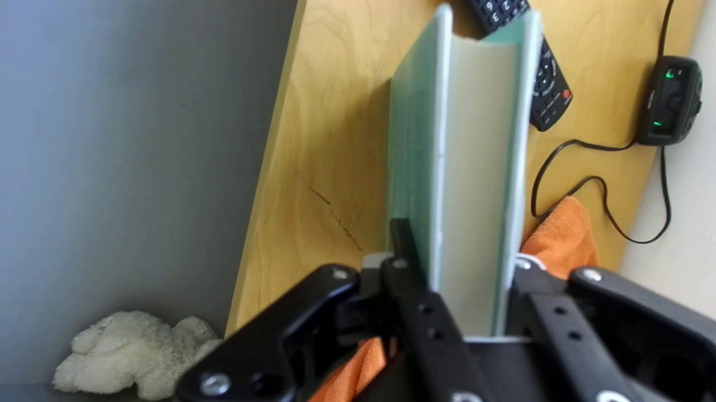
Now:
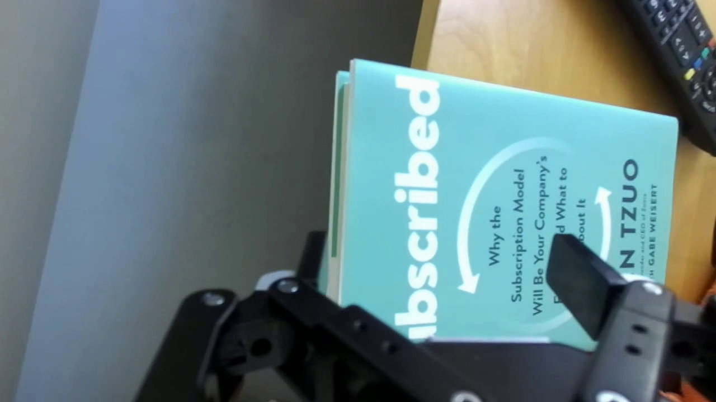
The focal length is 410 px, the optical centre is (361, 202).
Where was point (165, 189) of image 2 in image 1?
[85, 132]
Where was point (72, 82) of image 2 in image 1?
out of view
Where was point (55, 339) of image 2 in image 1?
out of view
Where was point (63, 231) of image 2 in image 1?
out of view
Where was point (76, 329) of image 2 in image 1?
[6, 254]
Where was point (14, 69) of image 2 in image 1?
out of view
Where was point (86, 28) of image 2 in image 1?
out of view
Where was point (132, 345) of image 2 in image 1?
[62, 269]
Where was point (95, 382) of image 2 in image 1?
[28, 299]
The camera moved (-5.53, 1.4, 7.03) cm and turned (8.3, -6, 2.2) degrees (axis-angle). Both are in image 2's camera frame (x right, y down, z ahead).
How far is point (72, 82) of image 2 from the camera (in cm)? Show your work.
In image 1: out of view, so can't triangulate
Estimated depth ~ 34.1 cm
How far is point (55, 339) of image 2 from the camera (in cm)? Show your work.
In image 1: out of view, so can't triangulate
Estimated depth ~ 37.2 cm
